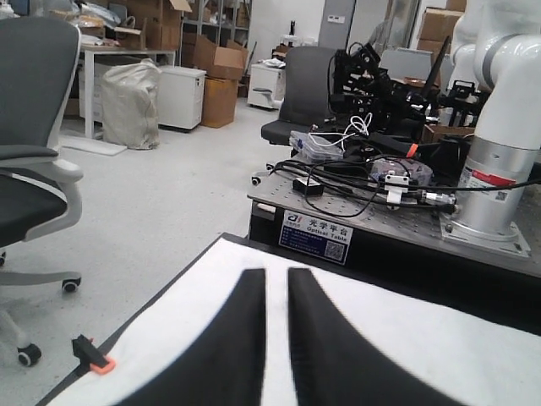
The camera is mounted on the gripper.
<question>From where this photo was taken, how far away is the glossy white robot column at (507, 59)? I need it in m. Answer in a sentence.</question>
<answer>It's roughly 0.58 m from the lens.</answer>
<question>What distance is the pale floor at (170, 194) from the camera at? I need it in m. Tell me briefly.</question>
<answer>Estimated at 2.75 m.</answer>
<question>Work out how far the spot at (146, 175) is from the camera's viewpoint. I need it in m. Tell me briefly.</question>
<answer>3.05 m.</answer>
